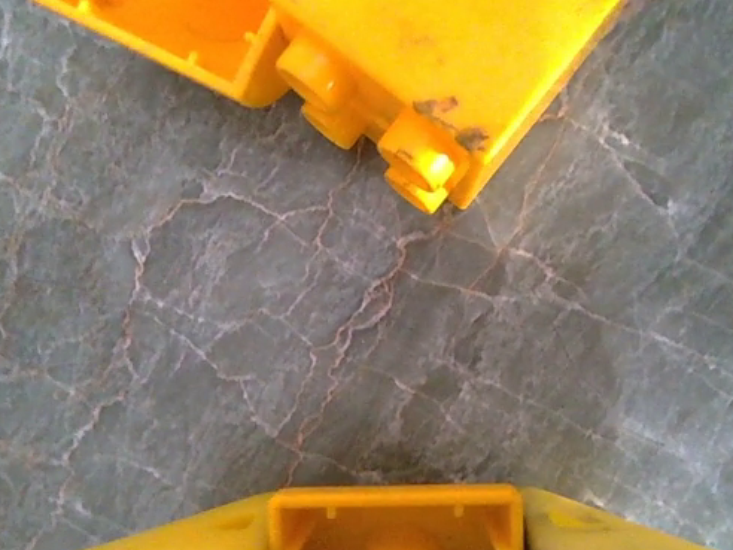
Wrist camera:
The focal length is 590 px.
Question: Is the surface at column 526, row 36 in excess of 9.2 centimeters from the lens? Return JSON.
Answer: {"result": false}

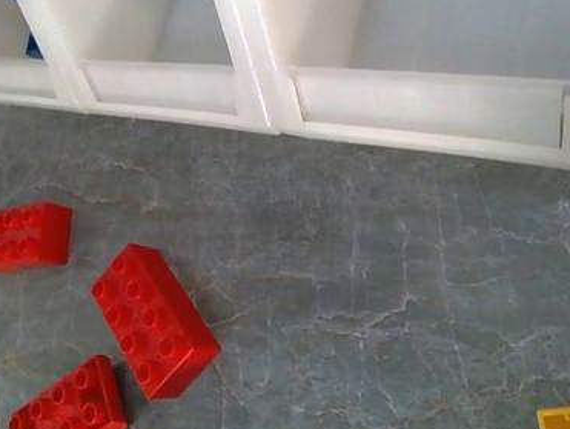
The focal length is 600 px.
Question: Is the surface at column 429, row 212 in excess of 30 centimeters from the lens? Return JSON.
Answer: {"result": false}

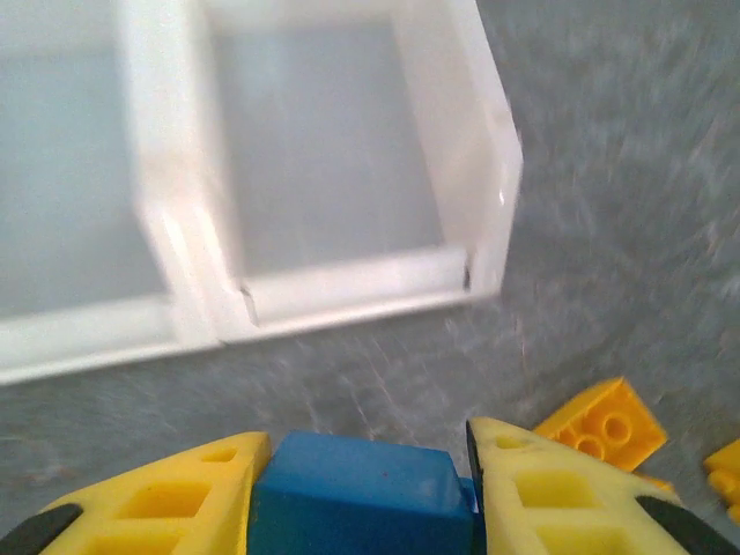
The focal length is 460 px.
Question: Is the surface at column 569, row 148 in excess of 10 centimeters from the lens? Return JSON.
Answer: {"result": true}

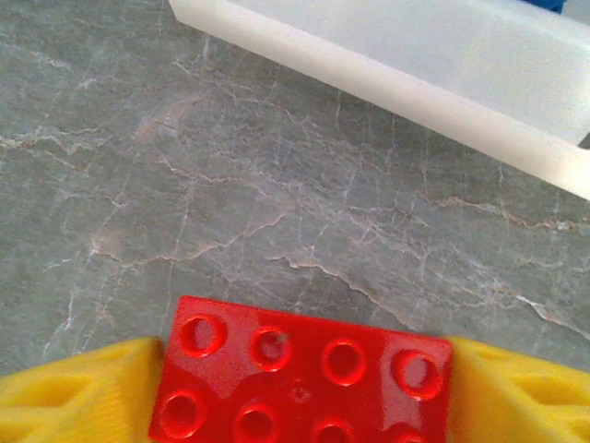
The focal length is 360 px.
Question: Is the surface at column 523, row 358 in excess of 20 centimeters from the lens? Return JSON.
Answer: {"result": false}

